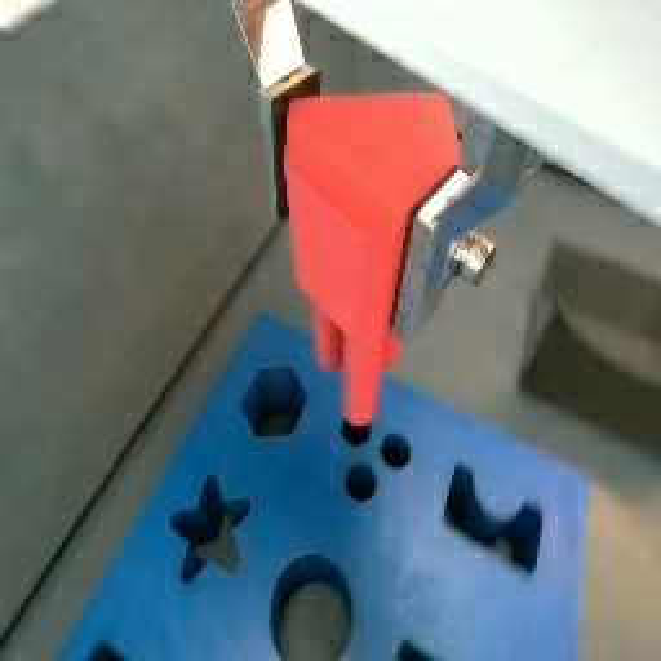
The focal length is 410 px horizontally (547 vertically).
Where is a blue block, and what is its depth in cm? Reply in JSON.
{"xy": [445, 535], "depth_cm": 22.1}
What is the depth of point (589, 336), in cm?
33.4
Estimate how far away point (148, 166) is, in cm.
32.1
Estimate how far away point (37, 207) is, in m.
0.27
